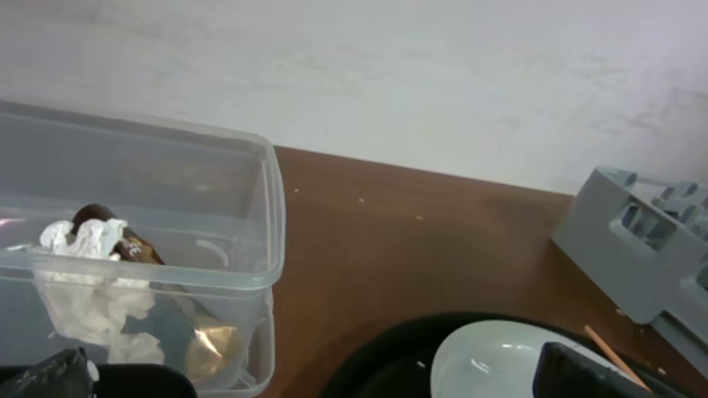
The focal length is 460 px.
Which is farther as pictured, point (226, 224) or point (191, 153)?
point (226, 224)

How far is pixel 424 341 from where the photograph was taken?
0.349m

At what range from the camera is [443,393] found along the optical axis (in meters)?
0.301

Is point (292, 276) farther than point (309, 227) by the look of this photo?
No

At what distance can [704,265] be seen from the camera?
42.9 centimetres

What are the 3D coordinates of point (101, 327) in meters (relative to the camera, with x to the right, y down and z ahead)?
(-0.127, 0.064, 0.217)

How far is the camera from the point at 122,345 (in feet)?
0.744

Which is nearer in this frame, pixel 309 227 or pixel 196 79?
pixel 309 227

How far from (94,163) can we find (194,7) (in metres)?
0.251

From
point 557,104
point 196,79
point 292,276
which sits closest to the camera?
point 292,276

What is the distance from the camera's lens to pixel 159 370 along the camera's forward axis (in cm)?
22.0

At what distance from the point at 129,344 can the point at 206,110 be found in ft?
1.321

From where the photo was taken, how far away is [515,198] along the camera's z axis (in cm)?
69.0

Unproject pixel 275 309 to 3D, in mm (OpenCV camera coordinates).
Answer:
(-62, 86, 350)

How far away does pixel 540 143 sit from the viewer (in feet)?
2.307

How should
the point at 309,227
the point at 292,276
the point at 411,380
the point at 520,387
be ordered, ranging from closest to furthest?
the point at 411,380 → the point at 520,387 → the point at 292,276 → the point at 309,227

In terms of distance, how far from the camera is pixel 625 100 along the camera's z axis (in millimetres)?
692

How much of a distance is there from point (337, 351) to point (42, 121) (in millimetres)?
280

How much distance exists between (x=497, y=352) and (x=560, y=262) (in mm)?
233

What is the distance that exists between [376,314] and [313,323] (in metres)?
0.058

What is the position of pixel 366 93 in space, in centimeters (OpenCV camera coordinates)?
(1.5, -13.9, 60.8)

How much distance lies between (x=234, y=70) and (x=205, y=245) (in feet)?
0.874

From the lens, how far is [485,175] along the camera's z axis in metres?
0.714
